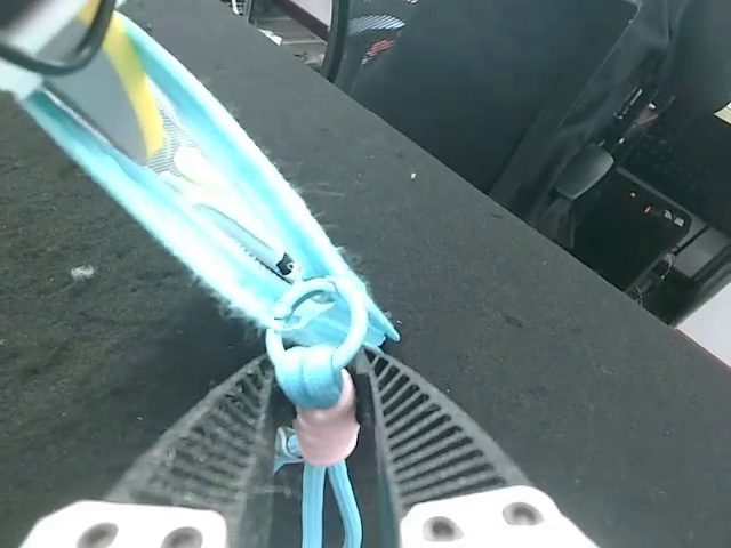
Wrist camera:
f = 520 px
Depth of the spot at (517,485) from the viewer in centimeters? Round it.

The spot at (517,485) sits about 8 cm away.

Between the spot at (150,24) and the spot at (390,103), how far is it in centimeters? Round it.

My estimate is 34 cm.

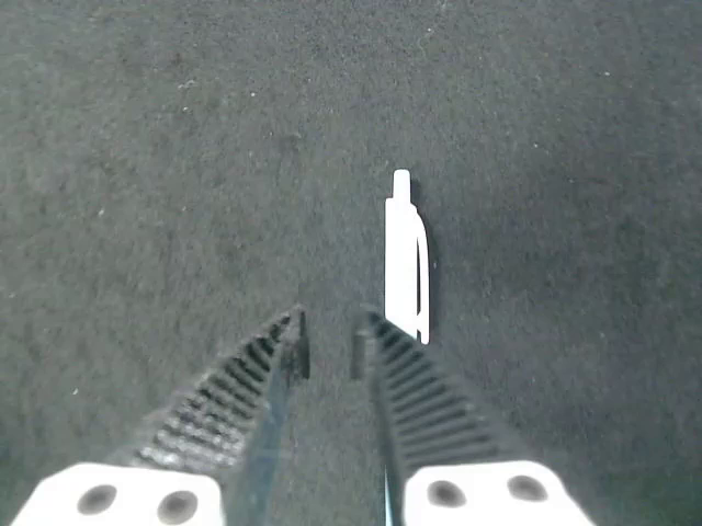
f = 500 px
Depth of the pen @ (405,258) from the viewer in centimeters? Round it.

The pen @ (405,258) sits about 18 cm away.

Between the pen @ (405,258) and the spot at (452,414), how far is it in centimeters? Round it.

My estimate is 9 cm.

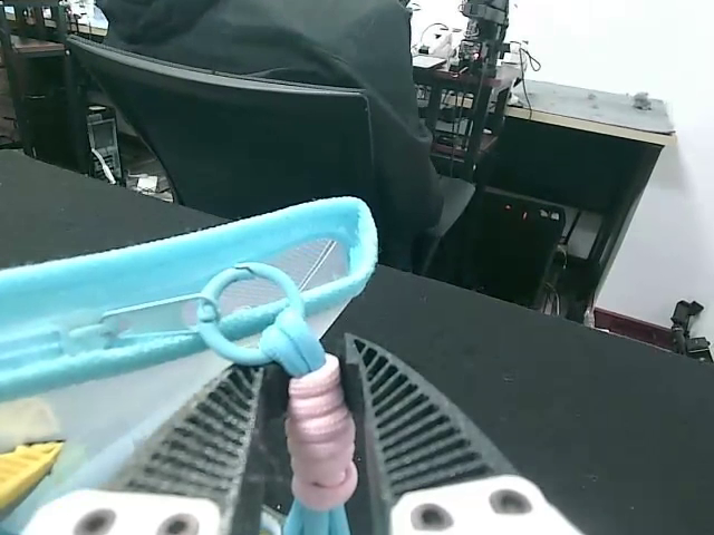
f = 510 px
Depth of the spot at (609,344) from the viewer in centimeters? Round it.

The spot at (609,344) sits about 39 cm away.

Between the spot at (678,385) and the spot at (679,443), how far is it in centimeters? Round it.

My estimate is 6 cm.

